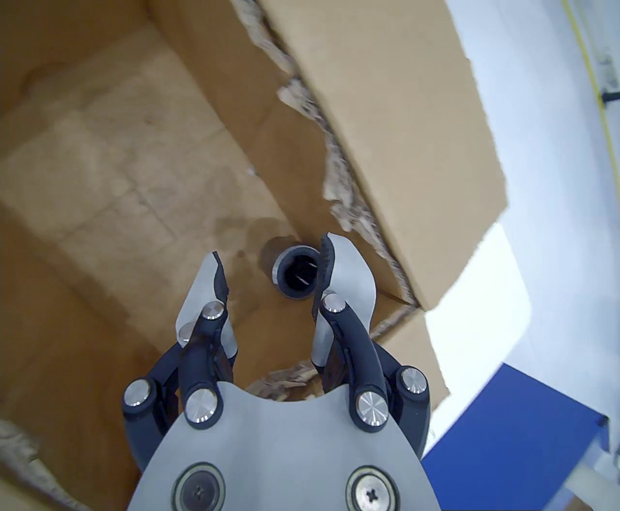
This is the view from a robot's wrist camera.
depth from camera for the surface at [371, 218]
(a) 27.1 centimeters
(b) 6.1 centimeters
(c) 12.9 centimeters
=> (c) 12.9 centimeters
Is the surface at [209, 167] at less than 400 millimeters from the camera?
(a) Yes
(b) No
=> (a) Yes
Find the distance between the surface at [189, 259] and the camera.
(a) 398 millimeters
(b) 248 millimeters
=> (b) 248 millimeters
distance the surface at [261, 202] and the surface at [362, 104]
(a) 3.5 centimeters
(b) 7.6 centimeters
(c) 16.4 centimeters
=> (c) 16.4 centimeters
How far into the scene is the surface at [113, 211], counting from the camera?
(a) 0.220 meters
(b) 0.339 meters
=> (a) 0.220 meters
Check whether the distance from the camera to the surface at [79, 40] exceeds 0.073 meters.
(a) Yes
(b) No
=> (a) Yes
